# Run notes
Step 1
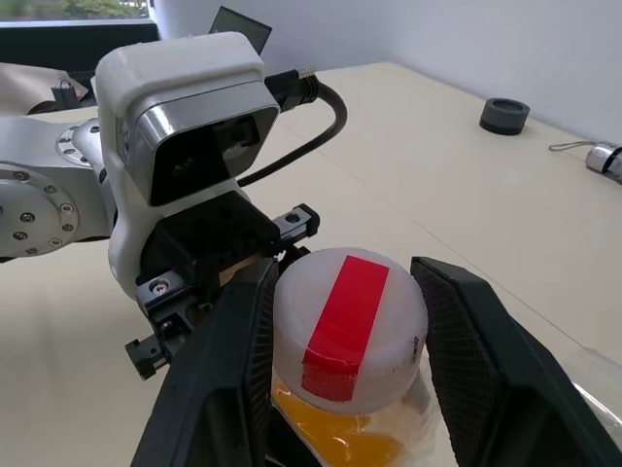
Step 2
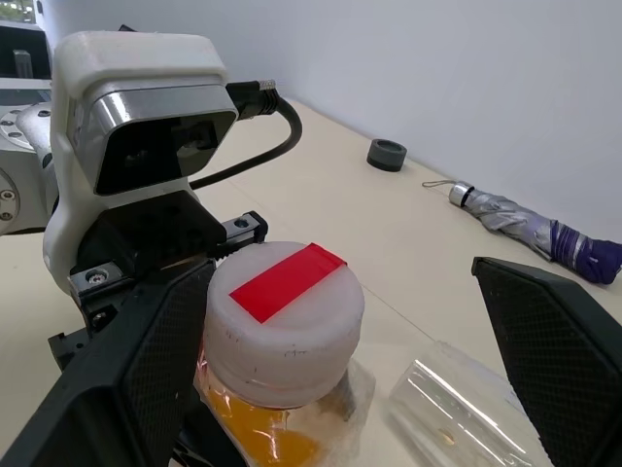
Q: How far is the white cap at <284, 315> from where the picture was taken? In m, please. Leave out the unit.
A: 0.094
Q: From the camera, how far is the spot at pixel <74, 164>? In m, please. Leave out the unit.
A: 0.121
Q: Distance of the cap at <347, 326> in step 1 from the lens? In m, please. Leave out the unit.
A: 0.084
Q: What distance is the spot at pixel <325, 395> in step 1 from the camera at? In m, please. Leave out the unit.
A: 0.084
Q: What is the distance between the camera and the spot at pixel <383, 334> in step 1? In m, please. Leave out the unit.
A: 0.083
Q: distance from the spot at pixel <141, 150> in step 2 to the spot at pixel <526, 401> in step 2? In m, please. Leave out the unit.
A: 0.116
